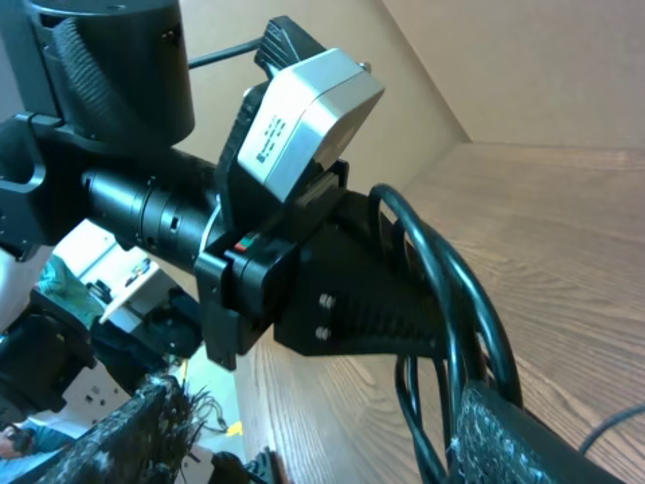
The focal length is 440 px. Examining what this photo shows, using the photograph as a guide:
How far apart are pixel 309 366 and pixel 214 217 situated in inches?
27.12

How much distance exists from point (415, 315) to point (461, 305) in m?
0.02

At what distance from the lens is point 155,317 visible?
351.5cm

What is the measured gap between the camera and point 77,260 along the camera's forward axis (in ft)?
11.72

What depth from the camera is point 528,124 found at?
830mm

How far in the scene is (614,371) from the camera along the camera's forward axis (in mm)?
444

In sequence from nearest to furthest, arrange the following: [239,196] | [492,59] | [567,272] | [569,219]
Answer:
1. [239,196]
2. [567,272]
3. [569,219]
4. [492,59]

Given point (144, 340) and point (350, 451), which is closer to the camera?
point (350, 451)

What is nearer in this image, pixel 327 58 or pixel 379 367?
pixel 327 58

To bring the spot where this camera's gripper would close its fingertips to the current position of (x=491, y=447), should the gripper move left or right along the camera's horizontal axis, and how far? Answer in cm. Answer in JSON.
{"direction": "right", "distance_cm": 2.8}

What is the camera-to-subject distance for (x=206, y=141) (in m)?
0.98

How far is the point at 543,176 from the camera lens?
0.77m

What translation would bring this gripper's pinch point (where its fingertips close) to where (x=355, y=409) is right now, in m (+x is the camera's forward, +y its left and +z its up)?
(0.571, -0.049, -0.221)

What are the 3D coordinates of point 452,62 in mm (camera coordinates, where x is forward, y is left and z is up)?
(901, -271, 374)

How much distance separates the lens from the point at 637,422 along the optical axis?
0.40m

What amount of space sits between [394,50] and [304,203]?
37.54 inches

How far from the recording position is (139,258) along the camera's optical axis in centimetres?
368.2

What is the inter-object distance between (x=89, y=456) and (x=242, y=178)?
0.11 meters

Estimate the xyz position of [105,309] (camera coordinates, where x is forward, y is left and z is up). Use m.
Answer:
(3.426, 1.694, -0.530)

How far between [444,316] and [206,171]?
13.0 cm

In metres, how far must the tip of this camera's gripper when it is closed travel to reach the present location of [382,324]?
0.09

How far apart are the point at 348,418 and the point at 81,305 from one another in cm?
315.7

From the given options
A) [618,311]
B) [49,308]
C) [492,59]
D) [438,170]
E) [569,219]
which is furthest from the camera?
[438,170]

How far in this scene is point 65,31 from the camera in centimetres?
16.1

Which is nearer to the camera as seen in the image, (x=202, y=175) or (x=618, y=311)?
(x=202, y=175)

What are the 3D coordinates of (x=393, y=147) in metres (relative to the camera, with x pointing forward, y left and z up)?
(1.079, -0.175, 0.235)

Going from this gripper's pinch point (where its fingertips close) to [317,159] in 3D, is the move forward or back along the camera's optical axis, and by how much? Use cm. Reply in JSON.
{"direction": "forward", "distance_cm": 5.1}
